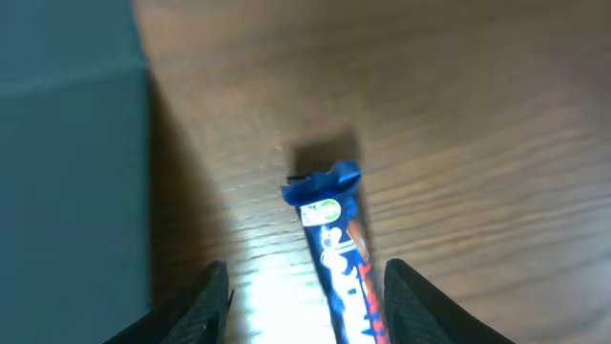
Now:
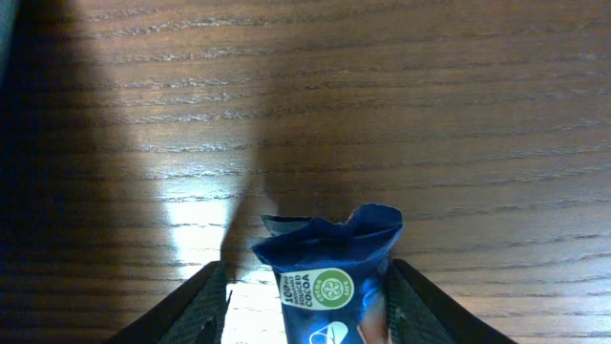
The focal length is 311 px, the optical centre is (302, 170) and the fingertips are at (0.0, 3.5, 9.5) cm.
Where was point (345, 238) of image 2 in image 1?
[332, 184]
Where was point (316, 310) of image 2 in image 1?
[322, 224]
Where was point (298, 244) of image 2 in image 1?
[308, 191]
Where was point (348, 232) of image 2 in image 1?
[333, 180]
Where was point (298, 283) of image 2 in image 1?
[310, 210]
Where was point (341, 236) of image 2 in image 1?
[329, 183]
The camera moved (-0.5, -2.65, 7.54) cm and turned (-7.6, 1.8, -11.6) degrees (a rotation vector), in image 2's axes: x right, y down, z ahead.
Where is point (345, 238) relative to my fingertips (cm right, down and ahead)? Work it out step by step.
In image 1: (332, 184)
Lens distortion: small
Corrected for the turn = (332, 184) rotated by (7.6, -1.8, 11.6) degrees = (323, 148)
Shift in y = 148 - 238 = -90 px
Pixels from centre = 148 - 170 = -22 px
Depth = (focal length * move down - pixels from centre * move ahead) / shift = (311 * (-2.65) - (-22) * 7.54) / (-90) = (-824.15 - (-165.88)) / (-90) = -658.27 / (-90) = 7.3 cm
Right of the camera = (x - centre x) * depth / focal length = (345 - 302) * 7.3 / 311 = 1.0 cm
Down from the camera = (y - centre y) * depth / focal length = (238 - 170) * 7.3 / 311 = 1.6 cm
Offset = (right, down, depth) - fingertips = (1.0, 1.6, 7.3) - (0.0, 3.5, 9.5) = (1.0, -1.9, -2.2) cm
Between the fingers? no
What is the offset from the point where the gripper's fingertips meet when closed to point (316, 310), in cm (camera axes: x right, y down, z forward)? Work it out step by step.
In image 1: (322, 224)
Lens distortion: small
Corrected for the turn = (322, 224) rotated by (7.6, -1.8, 11.6) degrees = (305, 184)
Shift in y = 184 - 310 = -126 px
Pixels from centre = 184 - 170 = 14 px
Depth = (focal length * move down - pixels from centre * move ahead) / shift = (311 * (-2.65) - 14 * 7.54) / (-126) = (-824.15 - 105.56) / (-126) = -929.71 / (-126) = 7.4 cm
Right of the camera = (x - centre x) * depth / focal length = (316 - 302) * 7.4 / 311 = 0.3 cm
Down from the camera = (y - centre y) * depth / focal length = (310 - 170) * 7.4 / 311 = 3.3 cm
Offset = (right, down, depth) - fingertips = (0.3, 3.3, 7.4) - (0.0, 3.5, 9.5) = (0.3, -0.2, -2.1) cm
Between the fingers? maybe
